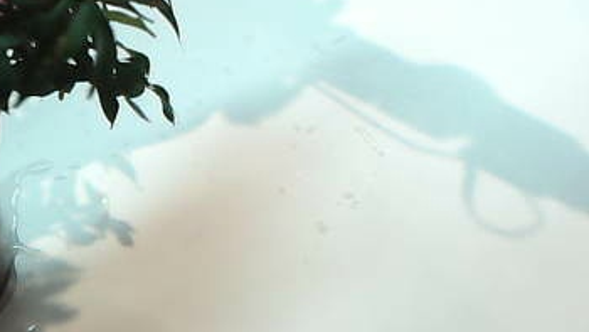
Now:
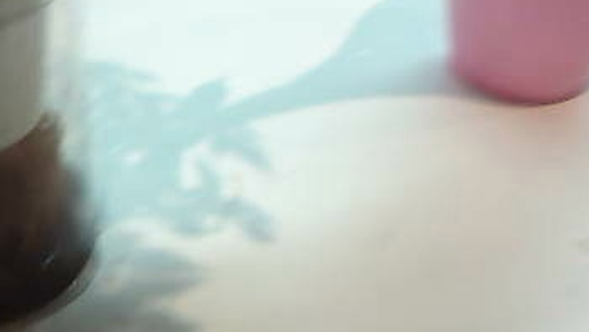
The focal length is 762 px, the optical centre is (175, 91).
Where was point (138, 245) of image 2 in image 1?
[43, 258]
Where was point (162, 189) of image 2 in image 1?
[55, 213]
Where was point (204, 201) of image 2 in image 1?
[84, 221]
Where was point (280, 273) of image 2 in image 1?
[133, 270]
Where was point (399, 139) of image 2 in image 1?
[217, 148]
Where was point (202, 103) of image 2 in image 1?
[80, 131]
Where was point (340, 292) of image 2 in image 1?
[169, 279]
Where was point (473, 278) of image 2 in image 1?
[251, 258]
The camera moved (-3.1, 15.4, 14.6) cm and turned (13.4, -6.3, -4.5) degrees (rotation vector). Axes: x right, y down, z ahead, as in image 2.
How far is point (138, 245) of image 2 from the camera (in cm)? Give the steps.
In image 1: (43, 258)
Lens distortion: small
Without the rotation = (43, 258) rotated by (-13.4, 6.3, 4.5) degrees = (100, 446)
Shift in y = 446 - 245 = 201 px
Pixels from centre = 446 - 91 = 355 px
Depth = (focal length * move down - pixels from centre * move ahead) / shift = (762 * 15.4 - 355 * 14.6) / 201 = (11734.8 - 5183) / 201 = 6551.8 / 201 = 32.6 cm
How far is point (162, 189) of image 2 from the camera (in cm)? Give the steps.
In image 1: (55, 213)
Lens distortion: small
Without the rotation = (55, 213) rotated by (-13.4, 6.3, 4.5) degrees = (118, 396)
Shift in y = 396 - 189 = 207 px
Pixels from centre = 396 - 91 = 305 px
Depth = (focal length * move down - pixels from centre * move ahead) / shift = (762 * 15.4 - 305 * 14.6) / 207 = (11734.8 - 4453) / 207 = 7281.8 / 207 = 35.2 cm
